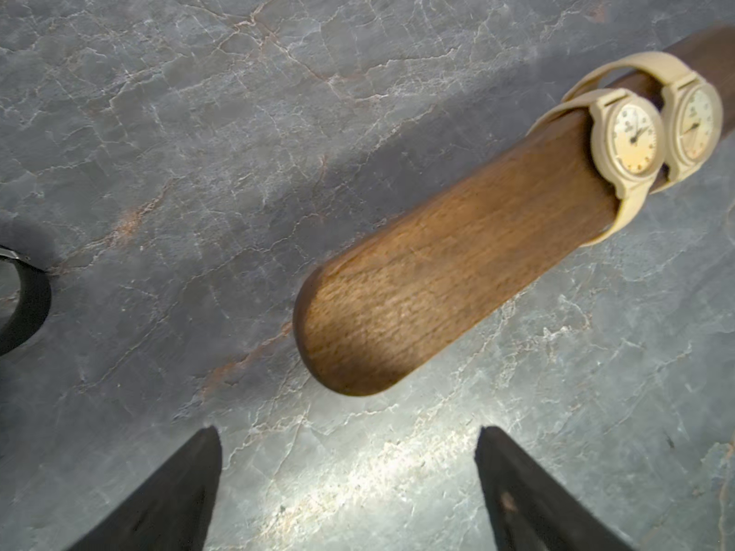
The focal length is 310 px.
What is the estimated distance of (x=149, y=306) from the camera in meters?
0.171

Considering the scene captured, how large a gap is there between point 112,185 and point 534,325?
281mm

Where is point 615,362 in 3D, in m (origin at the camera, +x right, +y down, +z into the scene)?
(0.167, 0.055, 0.225)

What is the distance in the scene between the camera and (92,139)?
17.6 centimetres

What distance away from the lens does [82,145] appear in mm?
174

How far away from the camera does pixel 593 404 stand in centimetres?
21.8

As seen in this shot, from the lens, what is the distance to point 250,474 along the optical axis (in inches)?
6.73

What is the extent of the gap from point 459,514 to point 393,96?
0.256 m

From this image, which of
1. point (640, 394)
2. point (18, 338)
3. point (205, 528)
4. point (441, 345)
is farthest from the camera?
point (640, 394)

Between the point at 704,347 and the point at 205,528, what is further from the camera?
the point at 704,347

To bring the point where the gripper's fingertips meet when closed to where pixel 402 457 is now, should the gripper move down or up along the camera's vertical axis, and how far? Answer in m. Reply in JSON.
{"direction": "down", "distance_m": 0.053}

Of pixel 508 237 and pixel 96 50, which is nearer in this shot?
pixel 508 237

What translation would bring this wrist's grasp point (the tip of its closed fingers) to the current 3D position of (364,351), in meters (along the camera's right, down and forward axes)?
(0.006, -0.024, 0.015)

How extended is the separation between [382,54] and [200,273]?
0.620 feet

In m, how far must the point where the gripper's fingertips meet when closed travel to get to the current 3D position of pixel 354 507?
0.114

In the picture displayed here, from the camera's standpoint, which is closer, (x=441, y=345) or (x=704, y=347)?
(x=441, y=345)

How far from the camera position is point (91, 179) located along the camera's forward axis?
0.567 feet

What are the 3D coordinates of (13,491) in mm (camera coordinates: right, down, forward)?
(-185, 106, 147)

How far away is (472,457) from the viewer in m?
0.197

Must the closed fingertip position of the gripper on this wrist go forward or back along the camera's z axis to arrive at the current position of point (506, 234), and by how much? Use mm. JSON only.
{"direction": "forward", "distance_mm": 32}

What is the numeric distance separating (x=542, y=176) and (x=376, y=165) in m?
0.105

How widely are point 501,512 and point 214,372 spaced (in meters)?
0.152

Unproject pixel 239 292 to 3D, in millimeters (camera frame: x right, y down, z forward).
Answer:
(-78, 9, 182)

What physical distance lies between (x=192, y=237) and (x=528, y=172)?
0.588ft

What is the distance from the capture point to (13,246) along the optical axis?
160 mm

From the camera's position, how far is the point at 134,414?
0.534ft

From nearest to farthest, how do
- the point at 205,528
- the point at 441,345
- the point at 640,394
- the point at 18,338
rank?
the point at 205,528 → the point at 441,345 → the point at 18,338 → the point at 640,394
